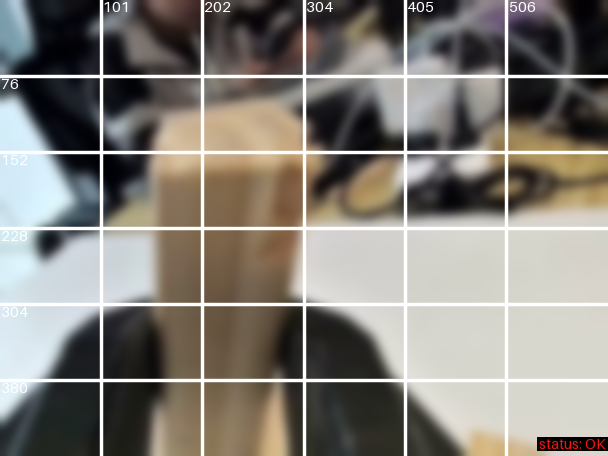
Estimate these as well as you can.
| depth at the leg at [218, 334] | 8.2cm |
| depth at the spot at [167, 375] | 8.5cm |
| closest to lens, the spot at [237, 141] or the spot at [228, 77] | the spot at [237, 141] |
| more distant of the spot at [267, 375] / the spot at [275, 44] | the spot at [275, 44] |
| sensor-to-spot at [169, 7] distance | 116.0cm |
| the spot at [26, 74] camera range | 125.8cm |
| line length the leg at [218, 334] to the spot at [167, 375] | 1.3cm |
